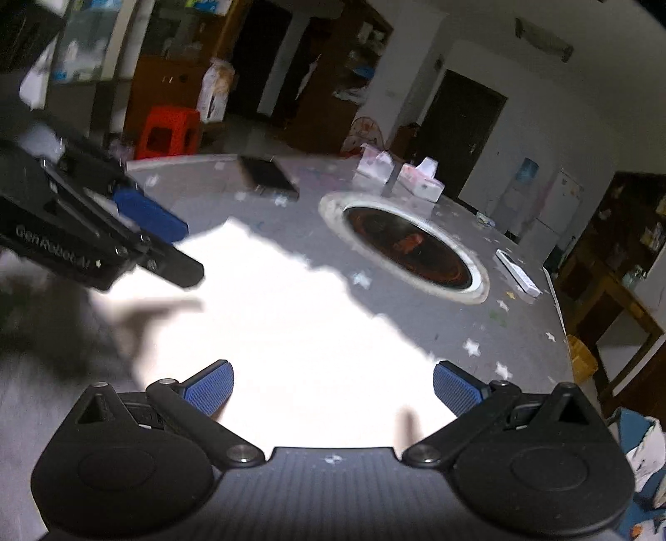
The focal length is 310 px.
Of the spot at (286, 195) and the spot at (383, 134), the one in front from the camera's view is the spot at (286, 195).
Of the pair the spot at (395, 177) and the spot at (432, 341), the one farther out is the spot at (395, 177).
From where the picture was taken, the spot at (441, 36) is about 306.4 centimetres away.
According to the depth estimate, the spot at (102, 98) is 112.0 centimetres from the camera.
